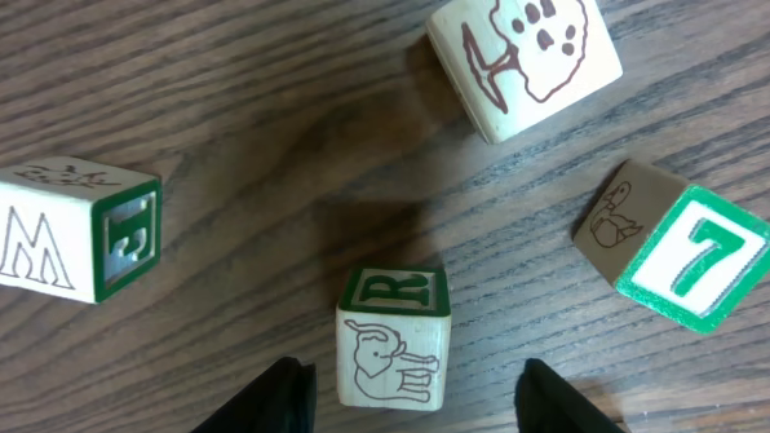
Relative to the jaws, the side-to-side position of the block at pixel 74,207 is 0.08 meters left.
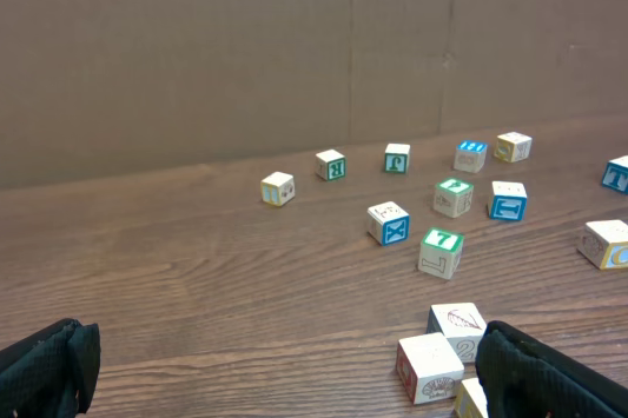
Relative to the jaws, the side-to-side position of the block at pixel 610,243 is 0.28 meters right.
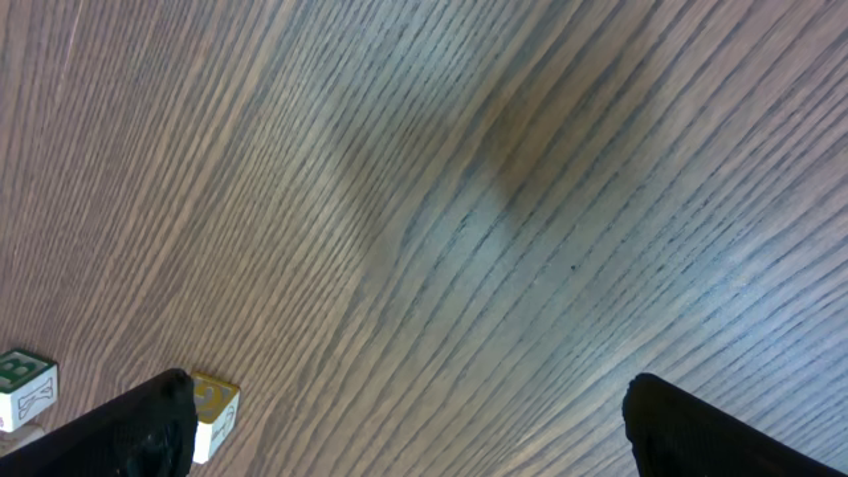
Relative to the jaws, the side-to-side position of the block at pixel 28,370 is 0.24 meters left.
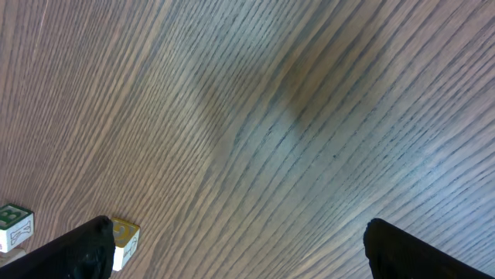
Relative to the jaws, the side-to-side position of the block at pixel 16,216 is 0.24 meters left.
